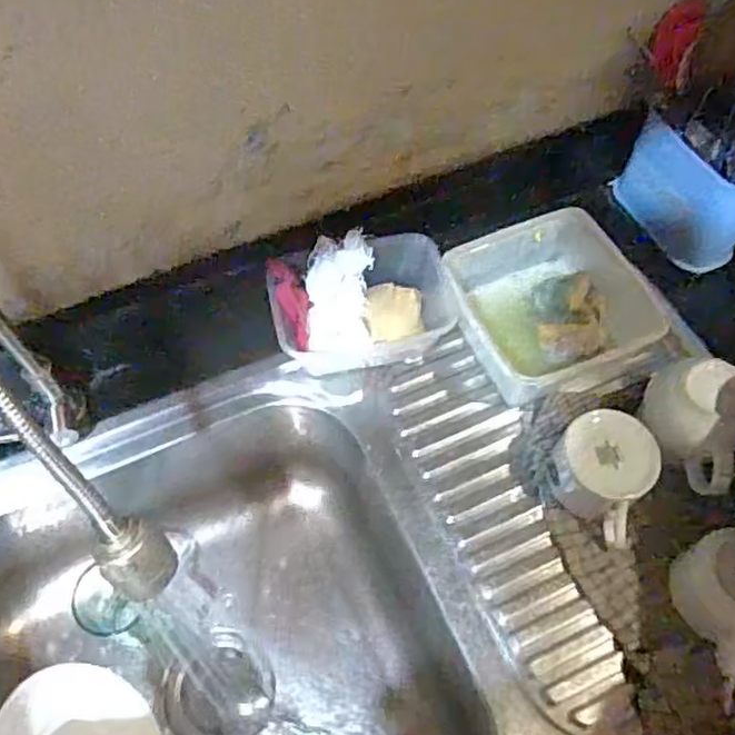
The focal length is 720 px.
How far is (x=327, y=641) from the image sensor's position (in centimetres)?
79.7

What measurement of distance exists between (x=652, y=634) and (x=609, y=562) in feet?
0.211

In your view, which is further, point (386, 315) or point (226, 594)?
point (226, 594)

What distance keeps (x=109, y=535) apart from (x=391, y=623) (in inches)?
15.65

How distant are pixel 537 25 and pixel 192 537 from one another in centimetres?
66.5

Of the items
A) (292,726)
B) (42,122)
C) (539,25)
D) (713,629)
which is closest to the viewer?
(42,122)

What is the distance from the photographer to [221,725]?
76.6 centimetres

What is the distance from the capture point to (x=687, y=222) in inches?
30.80

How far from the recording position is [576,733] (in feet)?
1.907

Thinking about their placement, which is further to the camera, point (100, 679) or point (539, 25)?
point (539, 25)

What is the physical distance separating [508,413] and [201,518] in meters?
0.396

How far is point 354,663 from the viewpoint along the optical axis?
0.785m

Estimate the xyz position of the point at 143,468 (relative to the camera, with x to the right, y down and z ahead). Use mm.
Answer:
(-267, 121, 849)

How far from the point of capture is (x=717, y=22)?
691mm

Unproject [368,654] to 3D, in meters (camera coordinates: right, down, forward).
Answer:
(0.001, 0.311, 0.789)

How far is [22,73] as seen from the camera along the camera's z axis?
0.491m

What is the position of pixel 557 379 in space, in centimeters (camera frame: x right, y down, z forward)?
(17.2, 1.1, 65.9)

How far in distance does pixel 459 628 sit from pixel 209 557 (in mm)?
336

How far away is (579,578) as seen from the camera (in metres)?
0.636

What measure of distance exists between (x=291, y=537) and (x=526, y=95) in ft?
1.814

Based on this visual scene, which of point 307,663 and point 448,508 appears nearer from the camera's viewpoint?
point 448,508

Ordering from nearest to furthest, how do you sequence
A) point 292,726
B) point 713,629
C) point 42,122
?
point 42,122, point 713,629, point 292,726

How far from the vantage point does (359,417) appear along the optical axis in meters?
0.720
